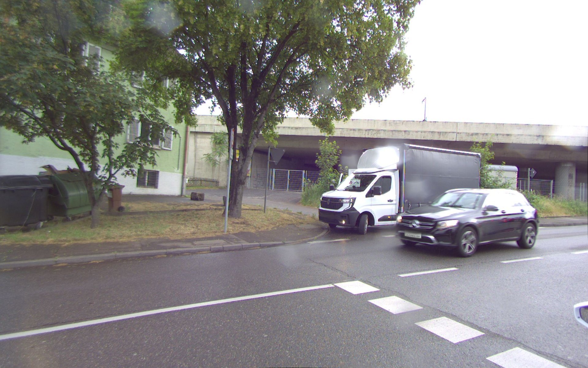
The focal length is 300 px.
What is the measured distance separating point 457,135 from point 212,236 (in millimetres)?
27454

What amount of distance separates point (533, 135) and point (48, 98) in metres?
34.6

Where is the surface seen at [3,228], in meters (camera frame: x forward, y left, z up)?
(8.11, 7.88, -1.08)

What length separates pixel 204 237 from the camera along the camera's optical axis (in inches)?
335

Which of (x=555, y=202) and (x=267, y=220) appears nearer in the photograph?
(x=267, y=220)

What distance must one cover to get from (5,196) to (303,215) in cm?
965

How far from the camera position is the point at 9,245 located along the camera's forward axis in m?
6.69

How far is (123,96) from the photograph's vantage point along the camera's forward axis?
6.86 meters

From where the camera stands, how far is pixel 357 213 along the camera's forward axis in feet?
35.1

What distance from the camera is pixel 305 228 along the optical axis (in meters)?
10.7

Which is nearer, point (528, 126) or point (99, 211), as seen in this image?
point (99, 211)

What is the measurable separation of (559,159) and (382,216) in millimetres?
30920

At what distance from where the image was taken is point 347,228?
11081mm

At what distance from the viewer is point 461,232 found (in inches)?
290

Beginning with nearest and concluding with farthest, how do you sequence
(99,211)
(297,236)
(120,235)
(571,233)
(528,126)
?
1. (120,235)
2. (297,236)
3. (99,211)
4. (571,233)
5. (528,126)

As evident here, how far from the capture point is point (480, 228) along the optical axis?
24.8 ft

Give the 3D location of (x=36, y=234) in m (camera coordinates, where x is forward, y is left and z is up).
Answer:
(7.49, 6.46, -1.14)

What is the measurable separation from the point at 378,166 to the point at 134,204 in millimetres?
9754

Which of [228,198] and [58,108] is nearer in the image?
[58,108]

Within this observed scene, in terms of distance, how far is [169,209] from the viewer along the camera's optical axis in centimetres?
1144

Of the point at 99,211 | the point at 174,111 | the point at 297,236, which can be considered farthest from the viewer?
the point at 174,111

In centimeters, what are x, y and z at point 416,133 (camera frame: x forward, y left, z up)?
(2916, -1157, 486)

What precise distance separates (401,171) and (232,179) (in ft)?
20.8
